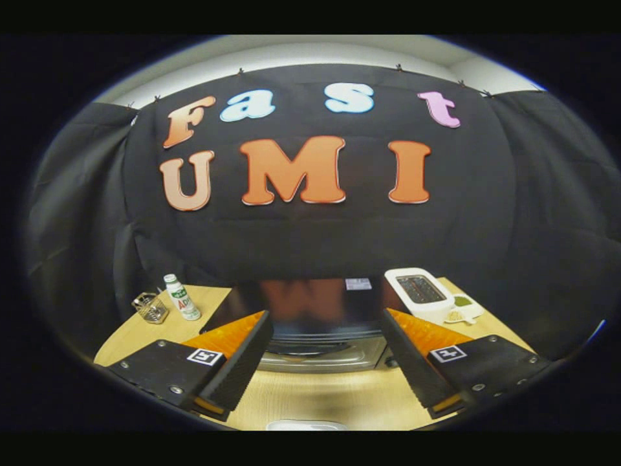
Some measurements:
Find the distance between the small white plastic bottle at 182,298 and the camera. Use cm. -> 54.4 cm
Pick the nearer of the small white plate at 465,309 and the toaster oven at 321,323. -> the toaster oven
Estimate depth: the white slot toaster at 420,294. Use cm. -> 45.5 cm
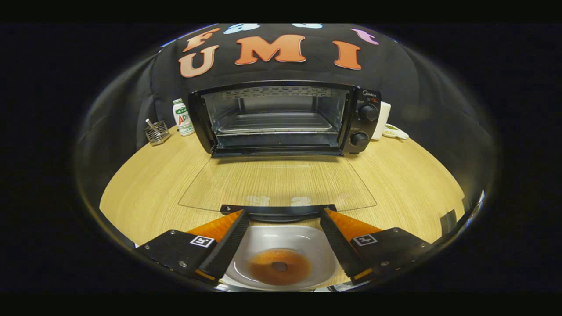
Find the distance between the white bottle at 183,117 and the camera. Use cm. -> 45.9 cm
Pick the nearer of the black toaster oven at 285,118 and the white plate at 281,239. -> the white plate
Estimate depth: the spot at 287,246. Use cm. -> 14.0 cm
